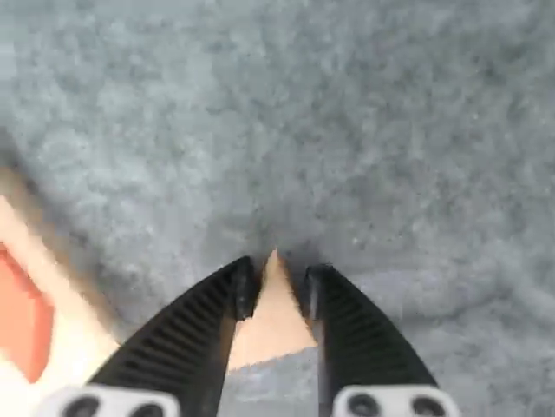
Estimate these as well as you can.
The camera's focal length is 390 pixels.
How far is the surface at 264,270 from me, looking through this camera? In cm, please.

12.0

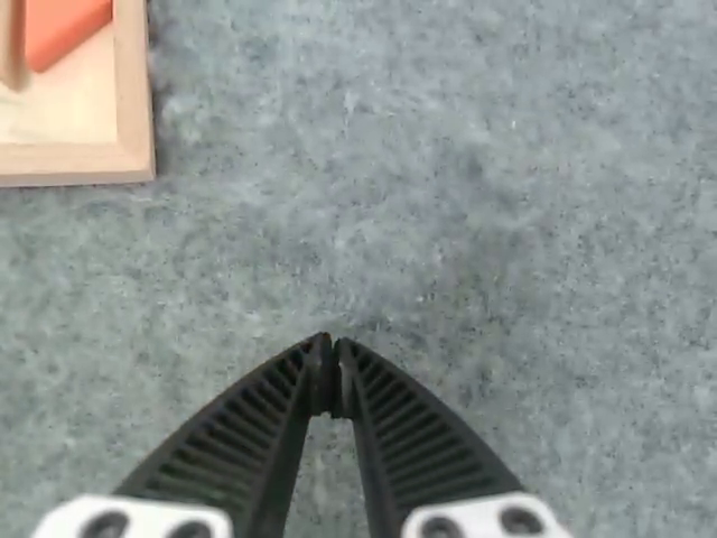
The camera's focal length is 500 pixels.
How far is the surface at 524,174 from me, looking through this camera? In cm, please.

19.2

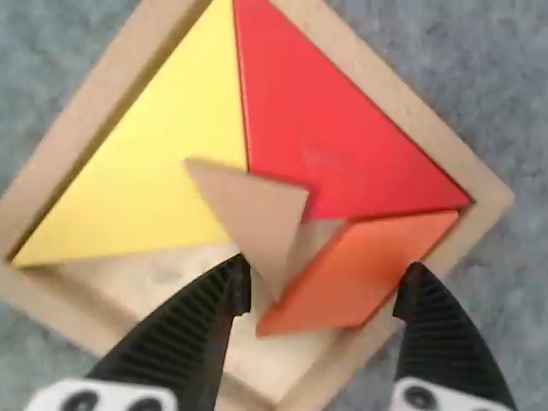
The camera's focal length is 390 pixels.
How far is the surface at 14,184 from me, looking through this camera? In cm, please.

10.6

